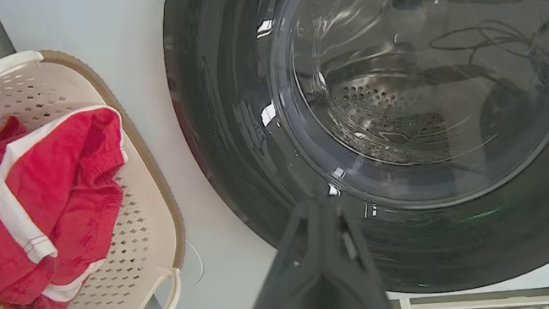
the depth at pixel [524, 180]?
16.0 inches
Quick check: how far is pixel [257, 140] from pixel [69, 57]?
8.0 inches
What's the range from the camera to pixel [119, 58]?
20.1 inches
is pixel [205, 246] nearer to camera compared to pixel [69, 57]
no
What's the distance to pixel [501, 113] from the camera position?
16.2 inches
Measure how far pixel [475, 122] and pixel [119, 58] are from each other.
16.3 inches
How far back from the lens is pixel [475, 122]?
16.8 inches
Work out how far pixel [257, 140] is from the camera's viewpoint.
18.3 inches
